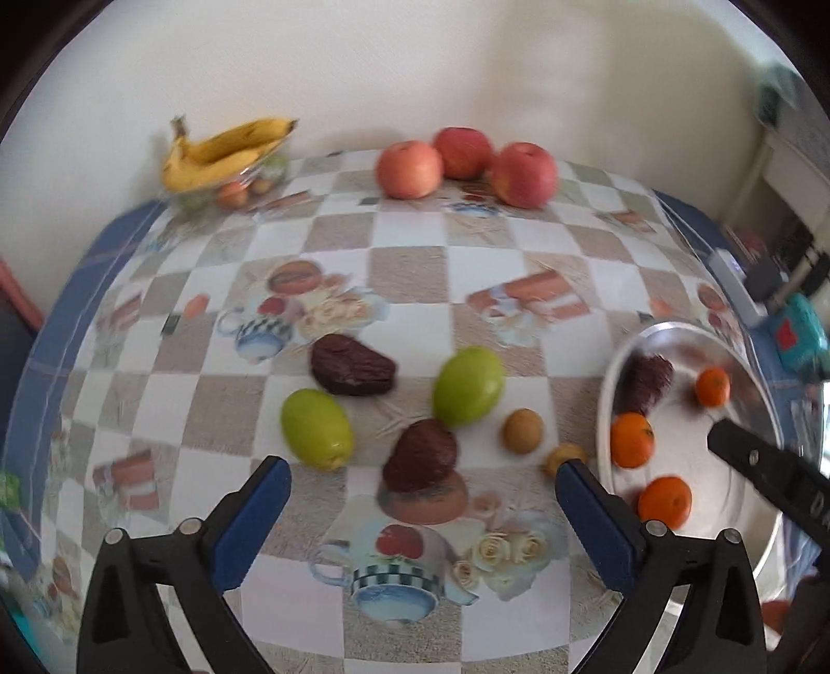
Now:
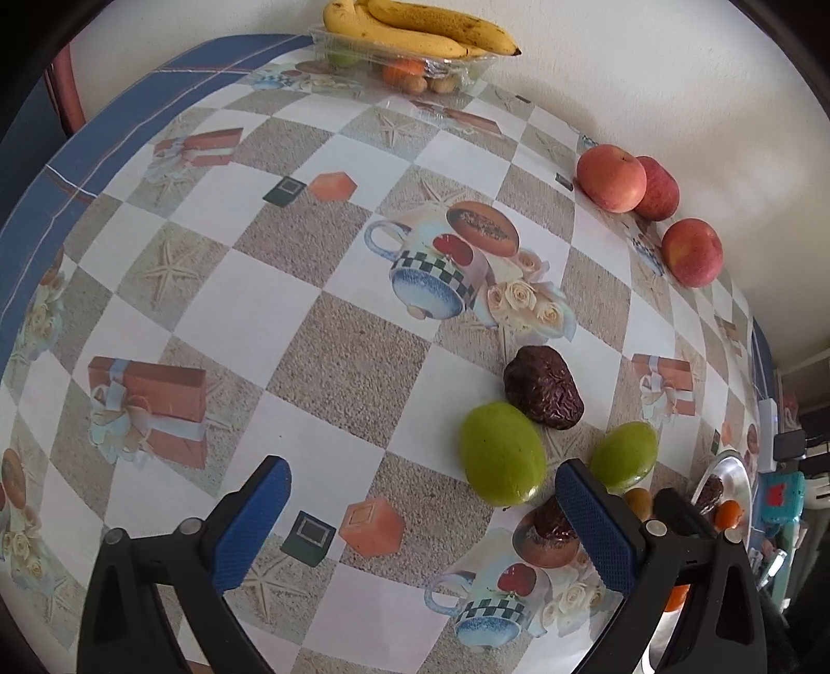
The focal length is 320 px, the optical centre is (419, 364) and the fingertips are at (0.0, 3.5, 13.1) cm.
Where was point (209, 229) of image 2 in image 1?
[137, 367]
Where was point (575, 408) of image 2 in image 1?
[380, 369]
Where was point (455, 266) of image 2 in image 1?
[275, 317]
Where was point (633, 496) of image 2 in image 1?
[514, 421]
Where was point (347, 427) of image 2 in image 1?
[226, 451]
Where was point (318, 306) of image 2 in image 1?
[199, 385]
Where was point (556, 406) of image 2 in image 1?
[351, 374]
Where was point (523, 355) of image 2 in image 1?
[312, 350]
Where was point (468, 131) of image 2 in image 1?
[281, 212]
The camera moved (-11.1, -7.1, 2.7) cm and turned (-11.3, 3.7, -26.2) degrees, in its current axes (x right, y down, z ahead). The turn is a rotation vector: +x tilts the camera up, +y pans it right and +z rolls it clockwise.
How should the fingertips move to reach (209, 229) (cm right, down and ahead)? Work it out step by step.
Match in image 1: (137, 367)
Lens distortion: too large to triangulate
Depth ≈ 15.1 cm
Right of the camera ≈ -12.8 cm
Down from the camera ≈ -8.2 cm
Offset = (right, down, depth) - fingertips = (-12.8, -8.2, 15.1) - (0.0, 3.5, 13.1) = (-12.8, -11.7, 2.0) cm
Would closing now pinch that exact spot? no
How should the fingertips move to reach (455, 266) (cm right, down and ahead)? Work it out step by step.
Match in image 1: (275, 317)
Lens distortion: too large to triangulate
Depth ≈ 18.2 cm
Right of the camera ≈ 2.1 cm
Down from the camera ≈ -5.8 cm
Offset = (right, down, depth) - fingertips = (2.1, -5.8, 18.2) - (0.0, 3.5, 13.1) = (2.1, -9.3, 5.1) cm
Would closing now pinch that exact spot? no
